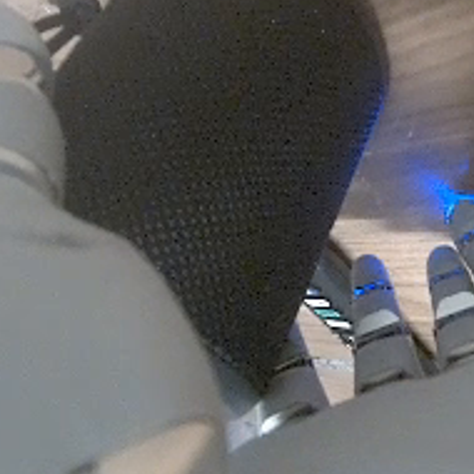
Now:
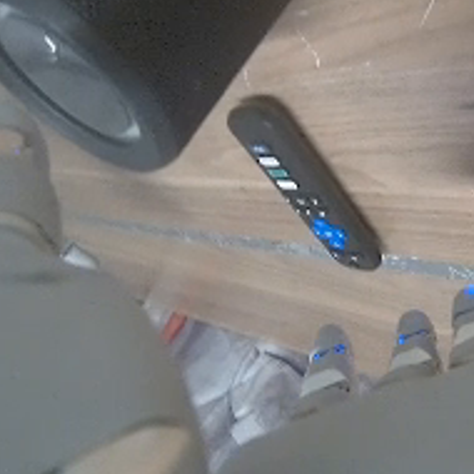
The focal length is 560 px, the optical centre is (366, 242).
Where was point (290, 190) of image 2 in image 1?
[342, 329]
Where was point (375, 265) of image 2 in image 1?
hidden
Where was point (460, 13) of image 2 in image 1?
out of view
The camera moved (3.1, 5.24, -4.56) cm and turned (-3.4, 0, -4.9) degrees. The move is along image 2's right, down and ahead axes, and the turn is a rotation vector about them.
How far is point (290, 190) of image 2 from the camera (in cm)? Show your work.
In image 1: (342, 329)
Lens distortion: small, but non-square pixels can throw off triangulation
Estimated depth ≈ 34.2 cm
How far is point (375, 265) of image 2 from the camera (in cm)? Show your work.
In image 1: hidden, so can't triangulate
Estimated depth ≈ 38.0 cm
